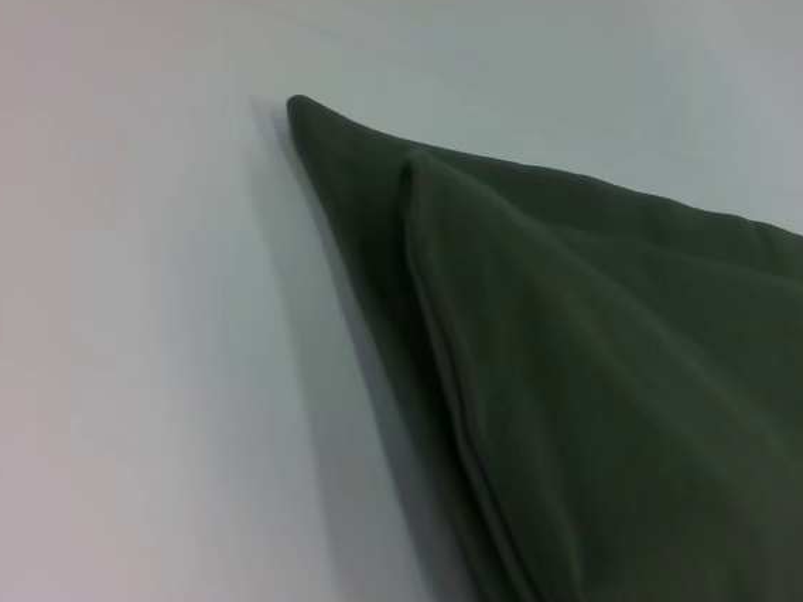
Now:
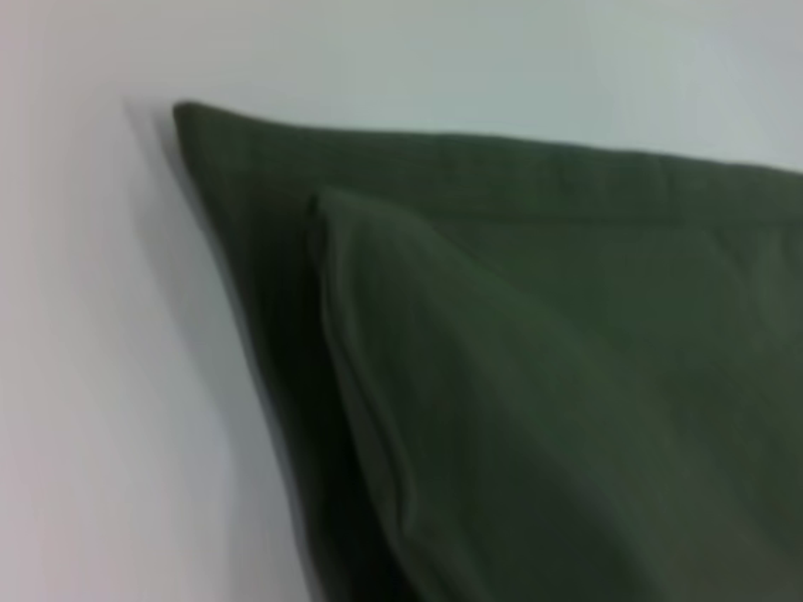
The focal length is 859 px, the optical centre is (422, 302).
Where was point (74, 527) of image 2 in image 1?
out of view
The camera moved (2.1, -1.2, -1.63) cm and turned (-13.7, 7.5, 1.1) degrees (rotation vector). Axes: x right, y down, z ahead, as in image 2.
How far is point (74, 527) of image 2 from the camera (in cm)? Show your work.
In image 1: out of view, so can't triangulate
Depth ~ 19.2 cm
